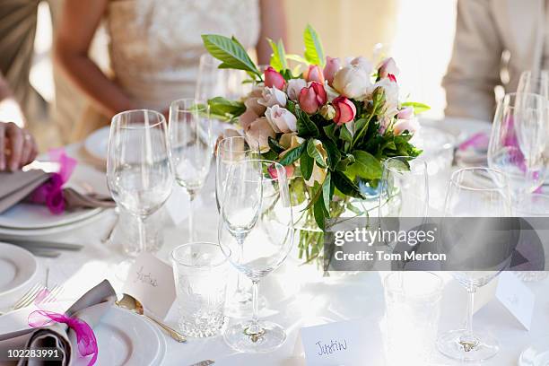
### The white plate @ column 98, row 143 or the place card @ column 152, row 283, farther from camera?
the white plate

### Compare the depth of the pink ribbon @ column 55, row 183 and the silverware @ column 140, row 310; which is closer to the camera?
the silverware

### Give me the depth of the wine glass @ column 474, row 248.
1.20 m

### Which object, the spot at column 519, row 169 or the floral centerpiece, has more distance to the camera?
the spot at column 519, row 169

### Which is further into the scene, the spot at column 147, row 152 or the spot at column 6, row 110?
the spot at column 6, row 110

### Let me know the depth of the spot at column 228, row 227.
1.24 m

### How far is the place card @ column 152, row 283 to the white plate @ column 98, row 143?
0.60 m

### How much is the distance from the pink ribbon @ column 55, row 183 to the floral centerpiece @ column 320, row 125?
0.47 m

